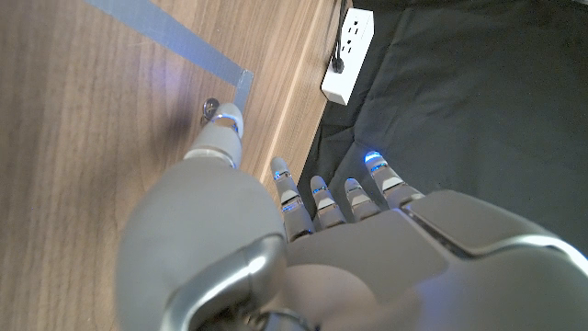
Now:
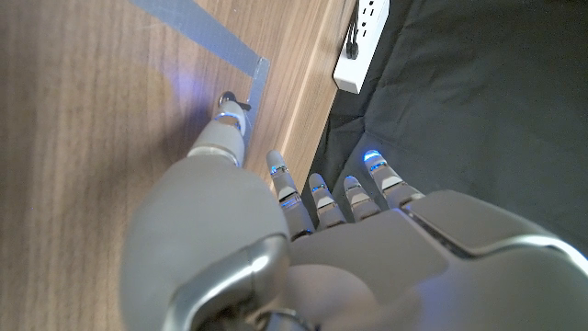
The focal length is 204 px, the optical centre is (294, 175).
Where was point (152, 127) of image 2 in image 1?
[141, 125]
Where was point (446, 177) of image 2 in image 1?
[431, 187]
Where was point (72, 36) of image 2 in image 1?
[76, 50]
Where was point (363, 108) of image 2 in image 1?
[352, 119]
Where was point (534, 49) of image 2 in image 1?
[511, 67]
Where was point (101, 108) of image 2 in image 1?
[97, 107]
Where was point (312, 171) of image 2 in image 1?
[305, 176]
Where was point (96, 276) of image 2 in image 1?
[85, 252]
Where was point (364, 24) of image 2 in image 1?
[349, 42]
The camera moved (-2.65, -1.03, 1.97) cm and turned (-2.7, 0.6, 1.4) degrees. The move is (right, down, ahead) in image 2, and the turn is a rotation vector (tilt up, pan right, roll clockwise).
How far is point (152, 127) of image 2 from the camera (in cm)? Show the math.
Match in image 1: (141, 125)
Lens distortion: small
Corrected for the turn = (141, 125) rotated by (2.7, -0.6, -1.4) degrees = (134, 118)
Shift in x = 134 − 152 = -18 px
Pixels from centre = 134 − 294 = -160 px
Depth = (focal length × move right − pixels from centre × move ahead) ÷ shift = (204 × (-2.65) − (-160) × 1.97) ÷ (-18) = (-540.6 − (-315.2)) ÷ (-18) = -225.4 ÷ (-18) = 12.5 cm
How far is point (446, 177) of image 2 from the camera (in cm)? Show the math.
Match in image 1: (431, 187)
Lens distortion: small
Corrected for the turn = (431, 187) rotated by (2.7, -0.6, -1.4) degrees = (428, 174)
Shift in x = 428 − 446 = -18 px
Pixels from centre = 428 − 294 = 134 px
Depth = (focal length × move right − pixels from centre × move ahead) ÷ shift = (204 × (-2.65) − 134 × 1.97) ÷ (-18) = (-540.6 − 263.98) ÷ (-18) = -804.58 ÷ (-18) = 44.7 cm
